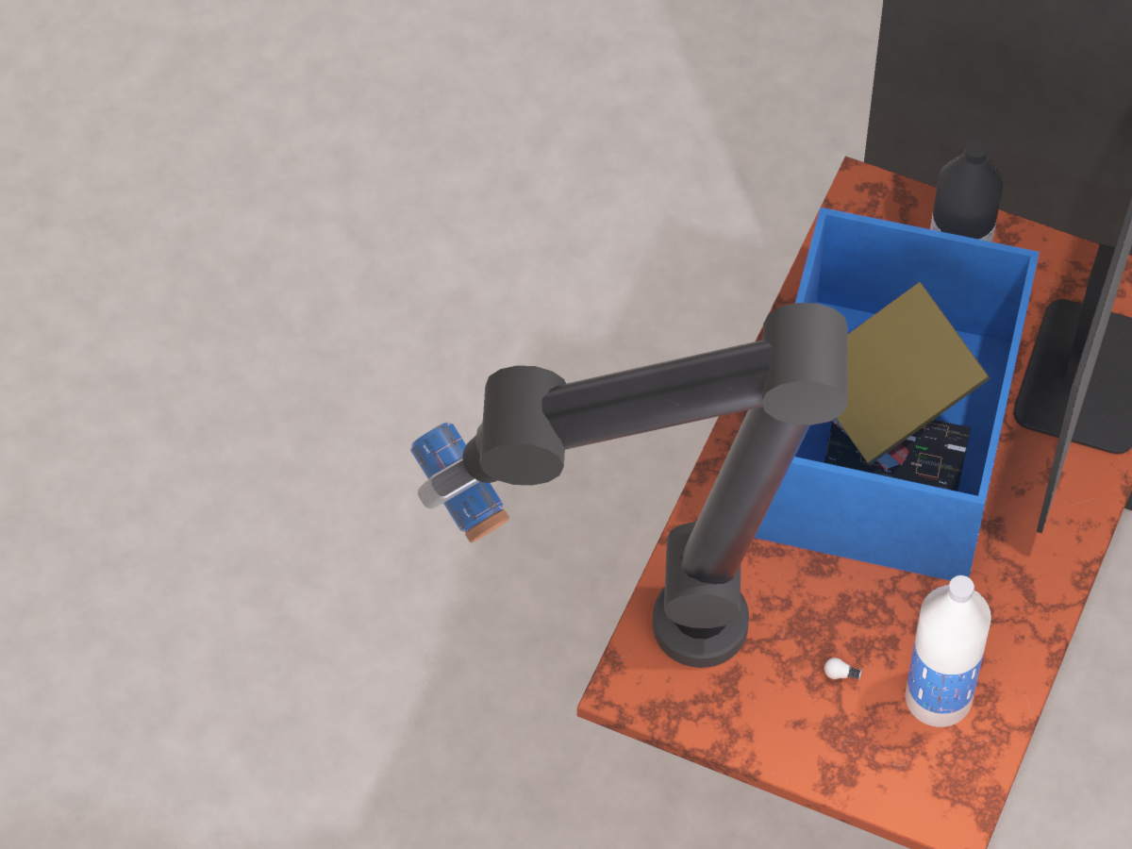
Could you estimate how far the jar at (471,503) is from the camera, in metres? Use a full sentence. Along the camera's viewing axis, the jar at (471,503) is 3.80 m out.
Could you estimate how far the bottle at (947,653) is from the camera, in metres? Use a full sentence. Along the camera's viewing axis, the bottle at (947,653) is 3.87 m out.
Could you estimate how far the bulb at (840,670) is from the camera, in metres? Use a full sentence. Along the camera's viewing axis, the bulb at (840,670) is 4.07 m out.
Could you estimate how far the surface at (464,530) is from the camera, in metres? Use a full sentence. Along the camera's viewing axis, the surface at (464,530) is 3.82 m out.
